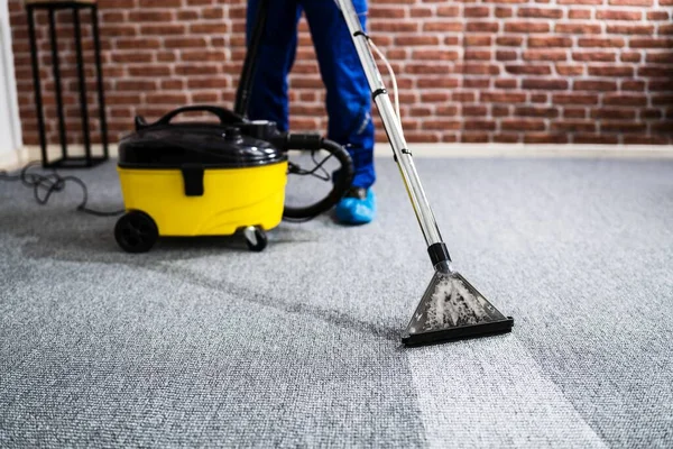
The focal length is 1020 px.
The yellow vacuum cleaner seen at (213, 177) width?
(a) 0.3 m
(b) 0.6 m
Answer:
a
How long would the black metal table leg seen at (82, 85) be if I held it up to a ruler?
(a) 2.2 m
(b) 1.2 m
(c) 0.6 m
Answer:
c
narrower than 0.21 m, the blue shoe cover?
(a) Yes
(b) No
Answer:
a
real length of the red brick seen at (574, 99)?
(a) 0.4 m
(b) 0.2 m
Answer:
b
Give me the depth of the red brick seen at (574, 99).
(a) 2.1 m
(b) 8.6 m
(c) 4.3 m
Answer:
c
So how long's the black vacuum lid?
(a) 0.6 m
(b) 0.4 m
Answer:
b
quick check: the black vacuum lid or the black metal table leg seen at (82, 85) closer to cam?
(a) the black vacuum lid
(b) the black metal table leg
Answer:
a
